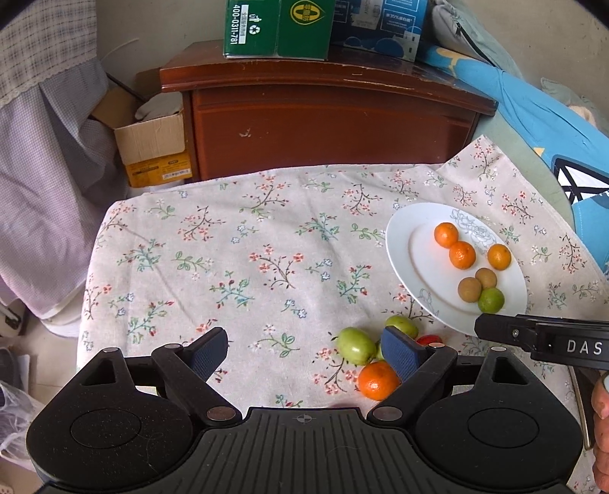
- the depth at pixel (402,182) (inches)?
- 16.2 in
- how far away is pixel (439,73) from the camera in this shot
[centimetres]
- 39.2 cm
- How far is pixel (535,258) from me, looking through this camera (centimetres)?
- 32.8 cm
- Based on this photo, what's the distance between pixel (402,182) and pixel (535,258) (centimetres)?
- 24.7 cm
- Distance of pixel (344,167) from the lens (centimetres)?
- 39.7 cm
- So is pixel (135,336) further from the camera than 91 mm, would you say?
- yes
